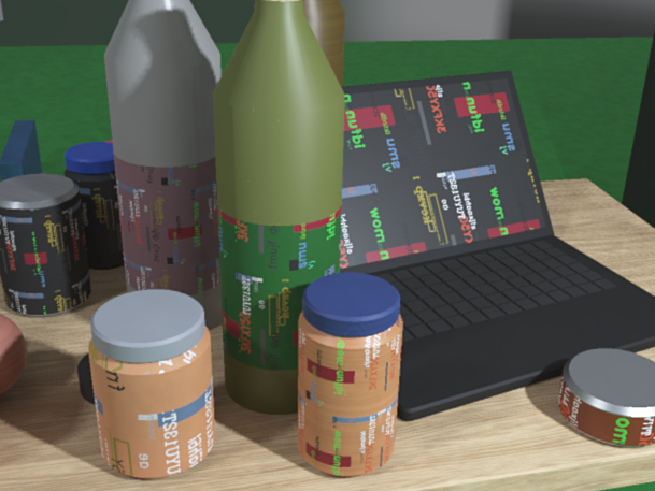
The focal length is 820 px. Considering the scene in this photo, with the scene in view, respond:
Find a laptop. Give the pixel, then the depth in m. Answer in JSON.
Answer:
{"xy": [474, 245], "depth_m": 0.845}

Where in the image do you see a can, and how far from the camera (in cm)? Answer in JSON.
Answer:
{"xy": [618, 398], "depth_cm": 57.9}

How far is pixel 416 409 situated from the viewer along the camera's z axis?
1.980 ft

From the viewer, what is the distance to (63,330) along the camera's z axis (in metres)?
0.715

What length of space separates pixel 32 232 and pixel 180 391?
0.825ft

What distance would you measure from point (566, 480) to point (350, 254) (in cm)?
30.7

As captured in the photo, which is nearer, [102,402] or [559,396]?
[102,402]

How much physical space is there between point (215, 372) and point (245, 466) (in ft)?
0.382

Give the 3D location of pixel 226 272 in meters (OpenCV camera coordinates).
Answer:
(-0.071, 0.019, 0.583)

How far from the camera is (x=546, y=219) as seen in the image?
2.904ft

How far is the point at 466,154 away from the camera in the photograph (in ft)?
2.826

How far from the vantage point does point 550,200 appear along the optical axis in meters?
1.004

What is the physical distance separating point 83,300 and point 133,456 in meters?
0.249

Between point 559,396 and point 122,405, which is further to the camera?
point 559,396

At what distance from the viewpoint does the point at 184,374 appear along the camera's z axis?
519mm

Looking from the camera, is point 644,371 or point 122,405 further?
point 644,371

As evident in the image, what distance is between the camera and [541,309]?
737 millimetres

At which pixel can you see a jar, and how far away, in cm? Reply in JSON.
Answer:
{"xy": [97, 202], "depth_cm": 77.8}

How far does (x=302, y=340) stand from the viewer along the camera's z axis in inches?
20.56

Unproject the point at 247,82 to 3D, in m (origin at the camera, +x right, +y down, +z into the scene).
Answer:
(-0.050, -0.103, 0.517)
